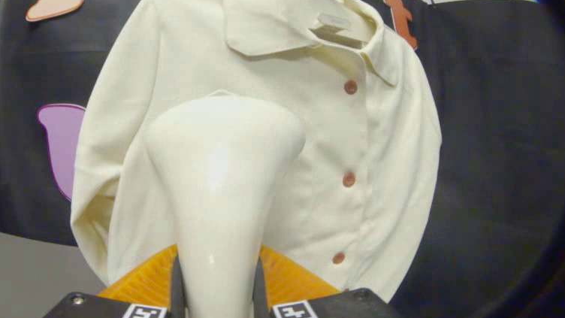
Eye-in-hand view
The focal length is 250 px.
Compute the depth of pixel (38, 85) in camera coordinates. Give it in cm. Around 30.0 cm.
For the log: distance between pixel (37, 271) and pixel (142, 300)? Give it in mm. Around 259 mm.
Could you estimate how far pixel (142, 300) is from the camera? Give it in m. Around 0.070 m.
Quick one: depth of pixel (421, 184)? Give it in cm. Around 30.6 cm.
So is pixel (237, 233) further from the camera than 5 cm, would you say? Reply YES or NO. YES.
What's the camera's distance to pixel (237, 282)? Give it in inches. Around 4.0 in.
